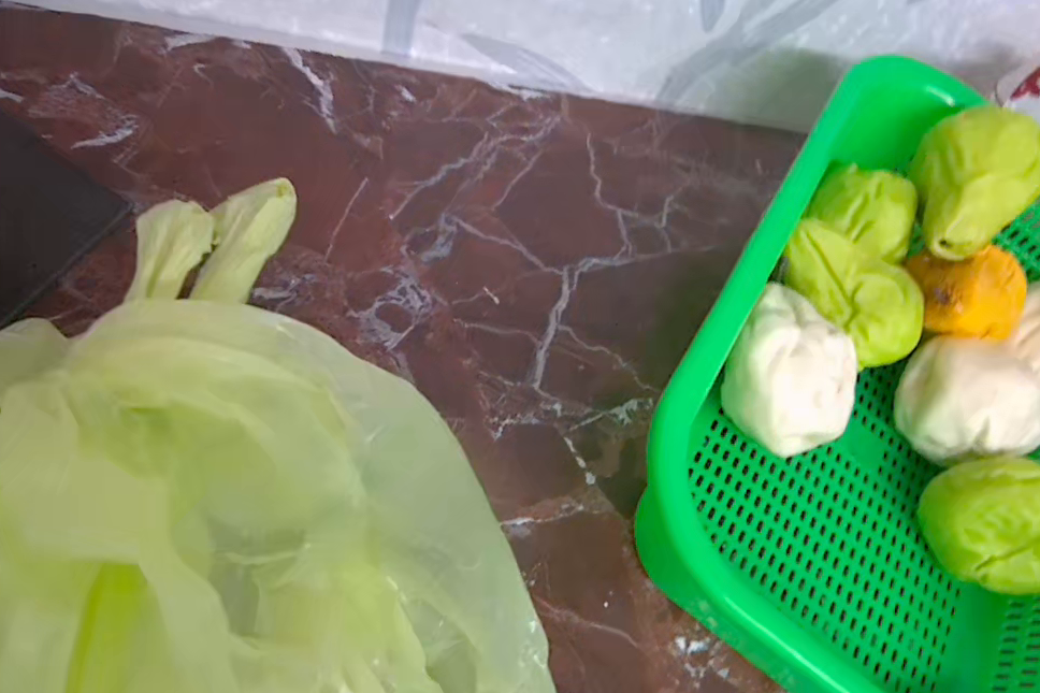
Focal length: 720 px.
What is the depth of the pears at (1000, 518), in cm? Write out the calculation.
True span ≈ 6.9 cm
Edge pixels: (1000, 455), (1000, 593)
Span in the image = 593 − 455 = 138 px
Depth = focal length × true span ÷ span in the image = 720 × 6.9 ÷ 138 = 36.0 cm
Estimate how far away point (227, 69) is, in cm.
42.7
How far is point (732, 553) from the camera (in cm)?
39.0
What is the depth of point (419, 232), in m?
0.418
